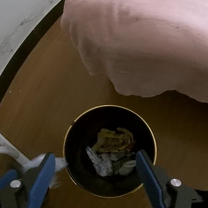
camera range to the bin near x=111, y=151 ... 20.7 in.
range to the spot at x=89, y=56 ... 16.6 in.
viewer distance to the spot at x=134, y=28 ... 10.7 in.
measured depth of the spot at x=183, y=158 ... 20.8 in.
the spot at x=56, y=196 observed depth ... 21.6 in.
